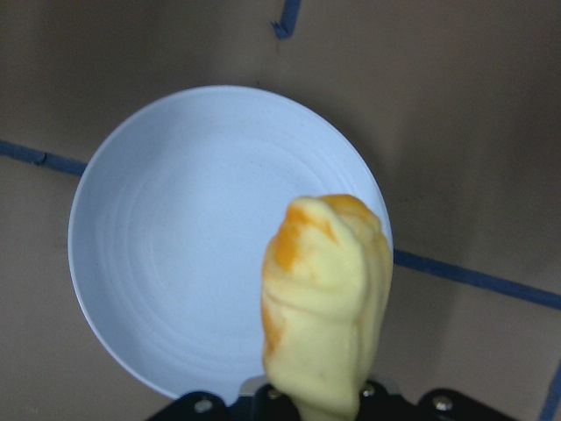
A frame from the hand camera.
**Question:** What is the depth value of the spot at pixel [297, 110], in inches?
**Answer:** 9.6 inches.

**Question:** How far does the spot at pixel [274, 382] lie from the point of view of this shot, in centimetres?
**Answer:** The spot at pixel [274, 382] sits about 12.9 centimetres away.

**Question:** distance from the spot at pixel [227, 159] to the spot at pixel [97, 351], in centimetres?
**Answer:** roughly 16.7 centimetres

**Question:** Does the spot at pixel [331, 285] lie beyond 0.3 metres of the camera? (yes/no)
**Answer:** No

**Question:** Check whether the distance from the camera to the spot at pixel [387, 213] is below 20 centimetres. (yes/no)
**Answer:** No

